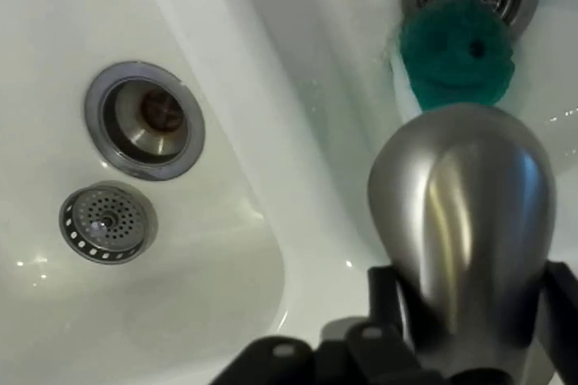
- For a 190 mm opening, is the drain strainer at (103, 214) narrow enough? Answer yes or no.
- yes
- I want to know how far the drain strainer at (103, 214) is from the camera. (in millimetres)
- Estimated at 580 mm.
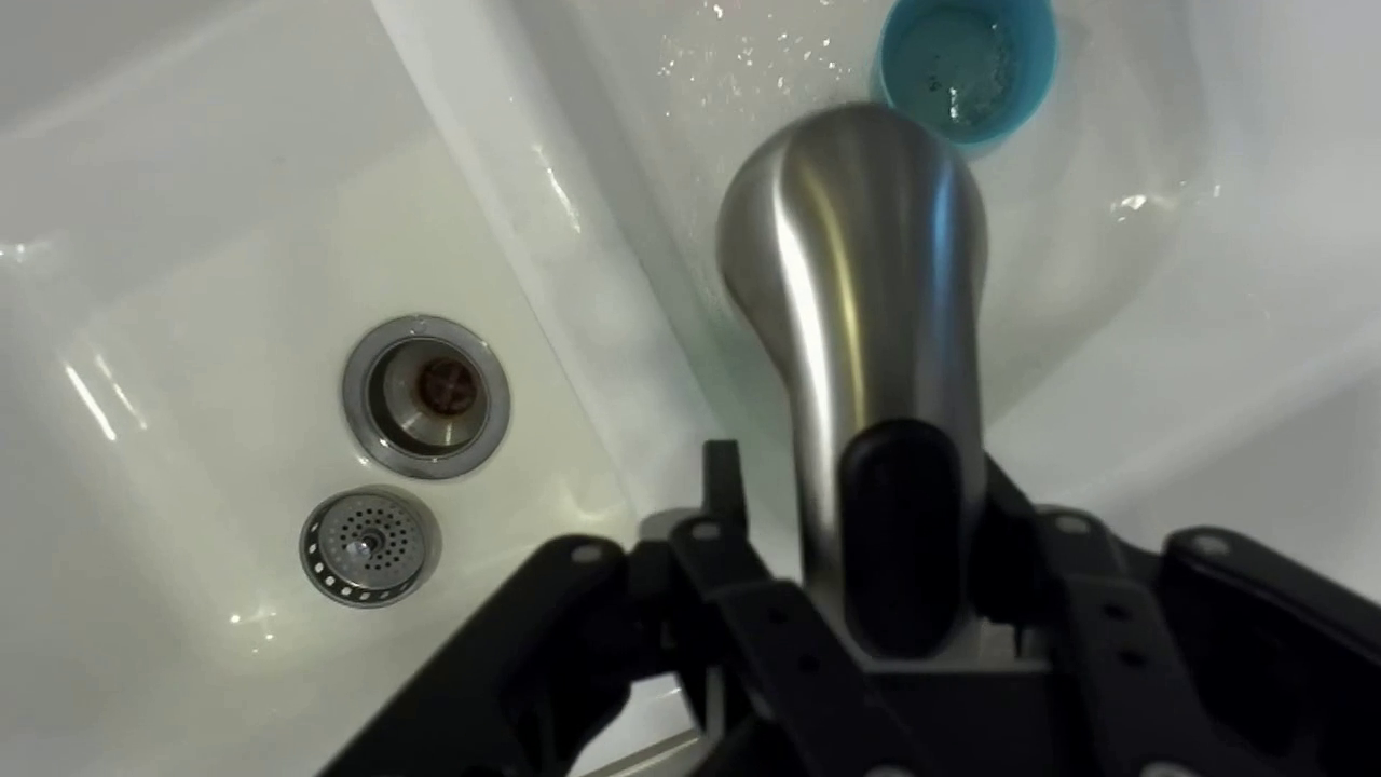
- I want to know how far the drain strainer at (361, 548) is from the camera. (in millimetres)
- Estimated at 533 mm.
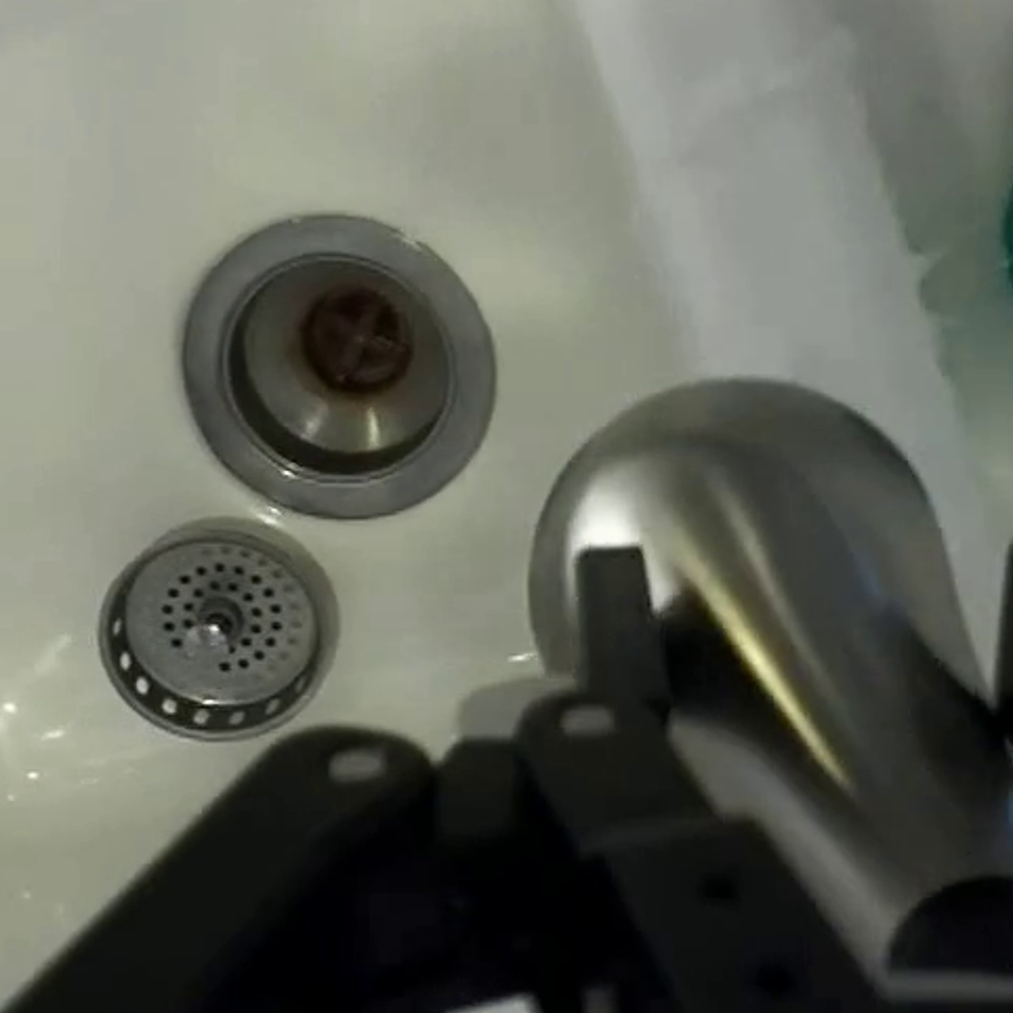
- I want to know how far the drain strainer at (215, 625) is from the camera. (in millimetres)
- Estimated at 570 mm.
